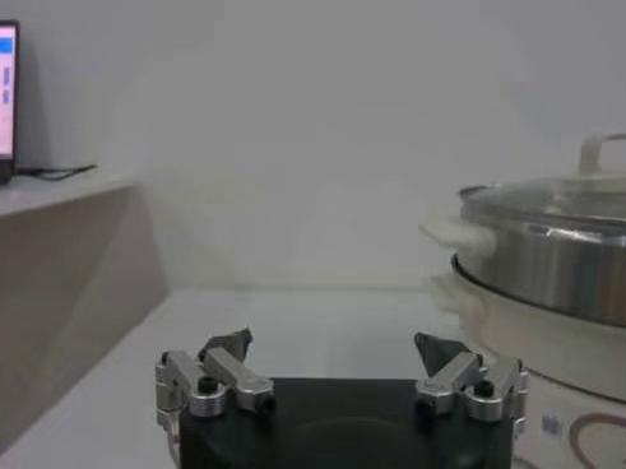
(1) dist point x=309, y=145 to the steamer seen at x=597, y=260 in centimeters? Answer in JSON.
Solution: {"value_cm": 51.8}
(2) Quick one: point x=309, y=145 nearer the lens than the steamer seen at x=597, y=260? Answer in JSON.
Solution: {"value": false}
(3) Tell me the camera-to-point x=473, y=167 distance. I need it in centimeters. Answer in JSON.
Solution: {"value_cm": 71.4}
